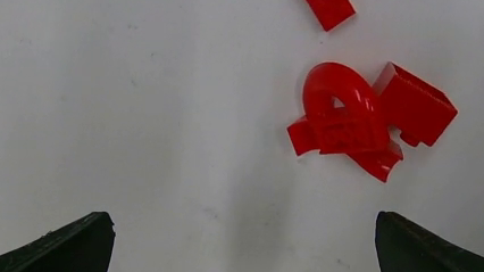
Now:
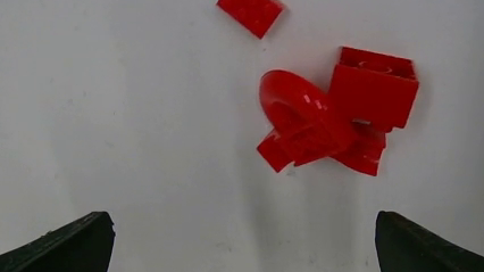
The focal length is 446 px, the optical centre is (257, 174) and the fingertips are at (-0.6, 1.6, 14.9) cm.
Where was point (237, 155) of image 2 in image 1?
[258, 130]
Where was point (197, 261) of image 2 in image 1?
[178, 220]
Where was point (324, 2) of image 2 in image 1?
[390, 19]
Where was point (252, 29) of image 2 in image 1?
[322, 20]
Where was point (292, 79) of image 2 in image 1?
[350, 74]
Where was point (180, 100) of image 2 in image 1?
[223, 63]
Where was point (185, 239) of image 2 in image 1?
[175, 196]
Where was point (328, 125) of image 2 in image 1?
[373, 124]
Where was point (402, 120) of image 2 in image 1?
[432, 138]
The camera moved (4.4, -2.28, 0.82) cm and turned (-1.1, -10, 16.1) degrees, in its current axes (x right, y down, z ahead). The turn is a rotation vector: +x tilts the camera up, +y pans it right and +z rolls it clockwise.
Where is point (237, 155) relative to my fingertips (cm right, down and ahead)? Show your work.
Match in image 1: (258, 130)
Lens distortion: small
Corrected for the turn = (258, 130) rotated by (1.1, 10, -16.1) degrees = (322, 111)
Parallax in x = 322 - 237 = 85 px
Pixels from centre = 322 - 257 = 65 px
Depth = (focal length · move right - pixels from centre · move ahead) / parallax = (446 · 4.4 - 65 · 0.82) / 85 = (1962.4 - 53.3) / 85 = 1909.1 / 85 = 22.5 cm
Right of the camera = (x - centre x) · depth / focal length = (237 - 257) · 22.5 / 446 = -1.0 cm
Down from the camera = (y - centre y) · depth / focal length = (155 - 174) · 22.5 / 446 = -1.0 cm
Offset = (right, down, depth) - fingertips = (-1.0, -1.0, 22.5) - (-0.6, 1.6, 14.9) = (-0.4, -2.6, 7.6) cm
Would closing now pinch that exact spot? no
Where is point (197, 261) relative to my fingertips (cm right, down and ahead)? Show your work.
Match in image 1: (178, 220)
Lens distortion: small
Corrected for the turn = (178, 220) rotated by (1.1, 10, -16.1) degrees = (270, 220)
Parallax in x = 270 - 197 = 73 px
Pixels from centre = 270 - 257 = 13 px
Depth = (focal length · move right - pixels from centre · move ahead) / parallax = (446 · 4.4 - 13 · 0.82) / 73 = (1962.4 - 10.66) / 73 = 1951.74 / 73 = 26.7 cm
Right of the camera = (x - centre x) · depth / focal length = (197 - 257) · 26.7 / 446 = -3.6 cm
Down from the camera = (y - centre y) · depth / focal length = (261 - 174) · 26.7 / 446 = 5.2 cm
Offset = (right, down, depth) - fingertips = (-3.6, 5.2, 26.7) - (-0.6, 1.6, 14.9) = (-3.0, 3.6, 11.8) cm
Would closing now pinch that exact spot? no
